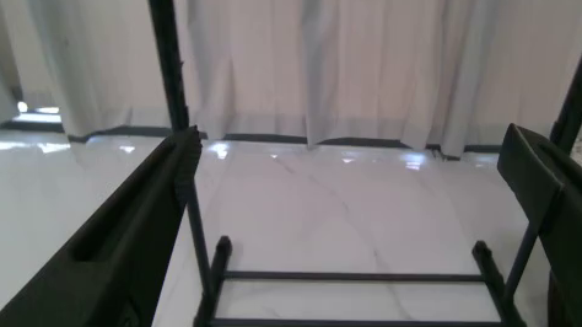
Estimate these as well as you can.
What's the as-the-crow-flies distance from the surface at (1, 92) to the surface at (404, 266)?
1. 1.61 m
2. 3.41 m
1.
Looking at this photo, what's the depth of the surface at (289, 78)?
1. 6.46 m
2. 3.14 m
3. 1.52 m
4. 13.29 m
3.
delta depth the surface at (59, 47) vs the surface at (404, 266)?
1. 0.40 m
2. 0.79 m
1.
How far is the surface at (289, 78) located from the surface at (389, 288)?
1. 0.87 m
2. 0.61 m
1.
Please report the distance between the lens and the surface at (389, 288).
1. 1.00 m
2. 0.66 m
1.
The surface at (1, 92) or the surface at (437, 294), farther from camera?
1. the surface at (437, 294)
2. the surface at (1, 92)
2.
Compute the depth of the surface at (112, 80) in camera coordinates.
1. 1.60 m
2. 3.30 m
3. 6.81 m
4. 0.78 m
1.
So how far is the surface at (437, 294) from the surface at (112, 80)?
1. 2.24 m
2. 1.40 m
2.
